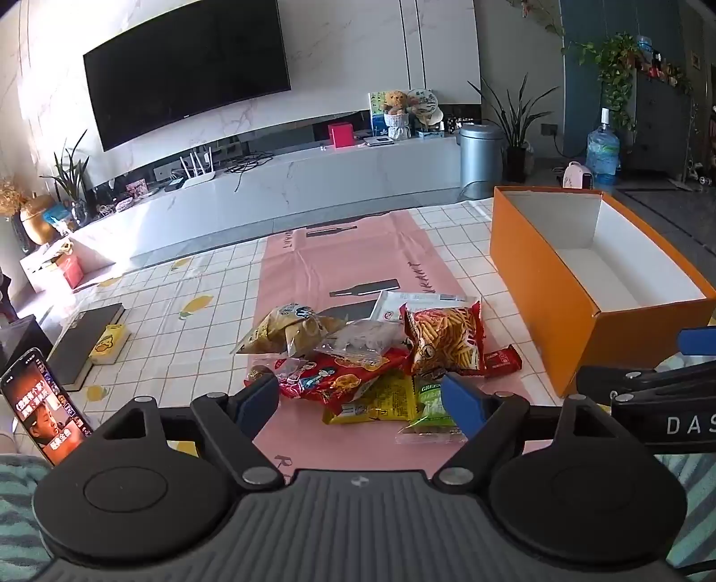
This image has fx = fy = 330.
which is nearer, pixel x=603, y=92 or pixel x=338, y=14 Answer: Going with pixel x=338, y=14.
Give me the depth of pixel x=345, y=140. Round it. Answer: Looks like 6 ft.
Taking depth into account, what's the distance between pixel x=603, y=92 and pixel x=327, y=217? Round it. Answer: About 8 ft.
dist pixel x=351, y=292 to pixel x=345, y=140? Round it. Answer: I'd say 5 ft.
How far is pixel x=327, y=217 from where the picture was taken? Round it. Answer: Roughly 6 ft from the viewpoint.
what depth is pixel x=539, y=82 at
Round it. Answer: Roughly 6 ft from the viewpoint.
how far pixel x=338, y=14 from pixel x=539, y=82
Round it. Answer: Approximately 5 ft.
